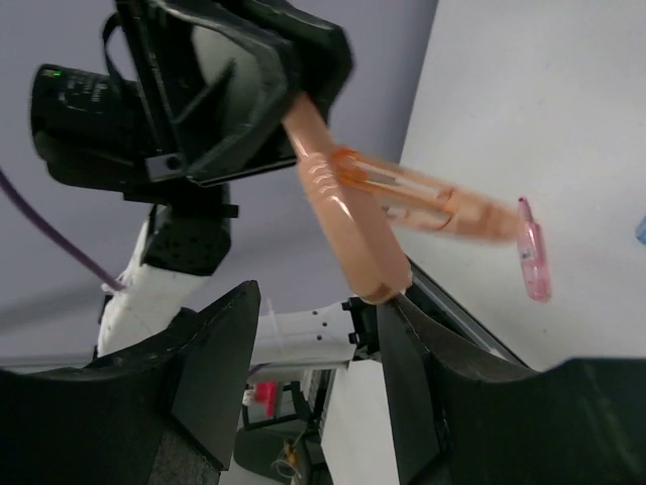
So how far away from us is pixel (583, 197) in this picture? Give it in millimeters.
It's 384 mm away.
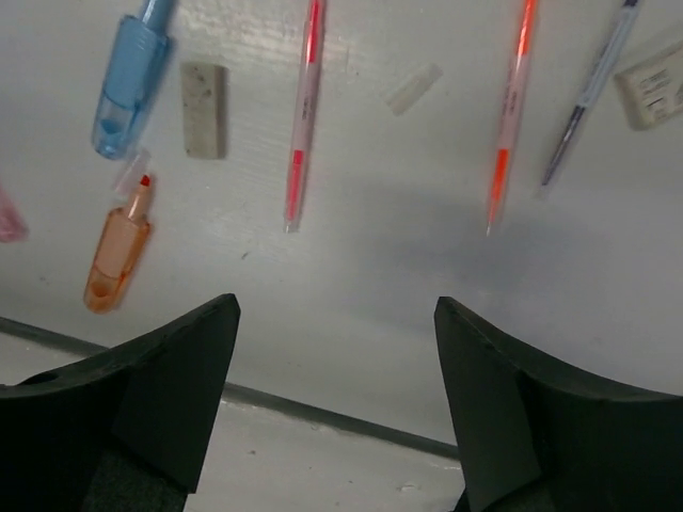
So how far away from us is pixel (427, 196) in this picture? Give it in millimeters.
It's 255 mm away.
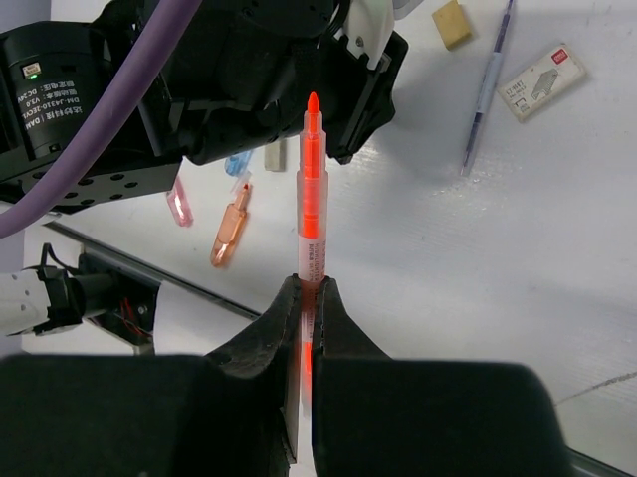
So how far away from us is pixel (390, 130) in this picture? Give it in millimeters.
It's 368 mm away.
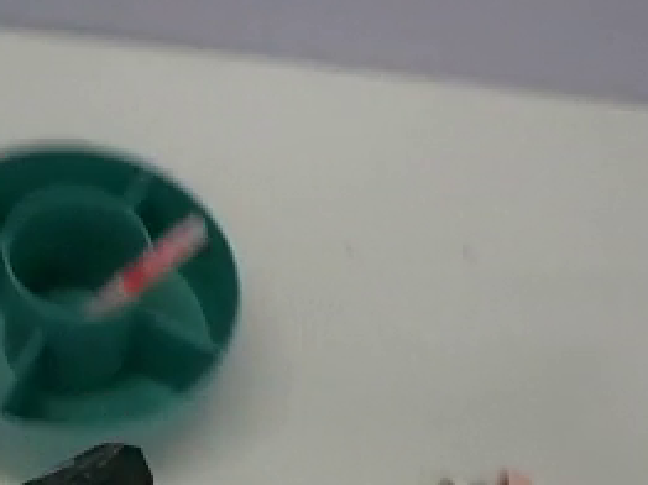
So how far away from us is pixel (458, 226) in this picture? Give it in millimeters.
It's 656 mm away.
